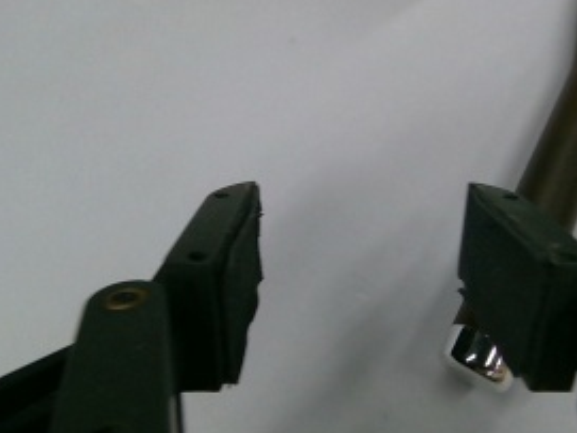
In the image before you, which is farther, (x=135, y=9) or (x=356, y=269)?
(x=135, y=9)

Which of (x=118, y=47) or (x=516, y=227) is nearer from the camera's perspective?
(x=516, y=227)

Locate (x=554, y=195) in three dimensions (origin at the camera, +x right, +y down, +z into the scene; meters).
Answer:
(0.079, -0.006, 0.130)

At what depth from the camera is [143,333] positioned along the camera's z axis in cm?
6.6

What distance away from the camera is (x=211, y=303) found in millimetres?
76

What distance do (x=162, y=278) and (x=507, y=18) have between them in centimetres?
15.8

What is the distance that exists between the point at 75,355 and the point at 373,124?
124 mm

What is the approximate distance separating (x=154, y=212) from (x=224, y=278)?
0.10 m

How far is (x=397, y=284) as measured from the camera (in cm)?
13.8

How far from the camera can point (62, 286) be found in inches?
6.45

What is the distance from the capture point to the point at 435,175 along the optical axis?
0.15m

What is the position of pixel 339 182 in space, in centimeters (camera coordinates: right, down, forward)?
(1.7, -1.1, 15.5)

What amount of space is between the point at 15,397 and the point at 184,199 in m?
0.10

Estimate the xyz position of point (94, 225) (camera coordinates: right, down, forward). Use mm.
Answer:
(-68, 3, 170)

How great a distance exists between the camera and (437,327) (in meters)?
0.13

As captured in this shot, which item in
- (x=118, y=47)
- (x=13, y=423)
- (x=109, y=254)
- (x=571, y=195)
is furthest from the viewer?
(x=118, y=47)

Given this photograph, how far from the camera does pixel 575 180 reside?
13.0cm

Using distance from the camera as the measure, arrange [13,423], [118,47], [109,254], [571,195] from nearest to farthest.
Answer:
[13,423] → [571,195] → [109,254] → [118,47]

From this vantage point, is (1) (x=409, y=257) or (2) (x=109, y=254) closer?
(1) (x=409, y=257)

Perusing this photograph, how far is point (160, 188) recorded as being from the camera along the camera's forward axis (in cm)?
17.0

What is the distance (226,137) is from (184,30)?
59 mm

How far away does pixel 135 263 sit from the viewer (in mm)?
161

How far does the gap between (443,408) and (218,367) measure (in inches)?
2.92
